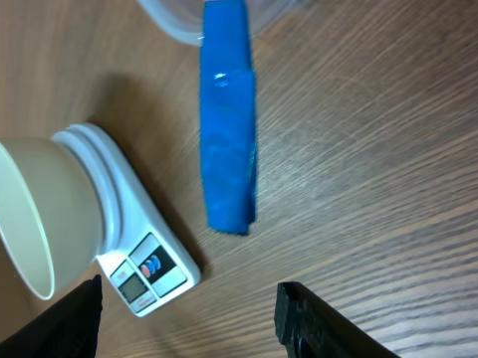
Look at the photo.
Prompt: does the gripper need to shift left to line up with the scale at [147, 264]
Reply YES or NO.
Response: YES.

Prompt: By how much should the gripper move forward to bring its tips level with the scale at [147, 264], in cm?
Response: Approx. 18.3 centimeters.

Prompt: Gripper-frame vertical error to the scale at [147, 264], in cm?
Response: Down by 13.9 centimeters.

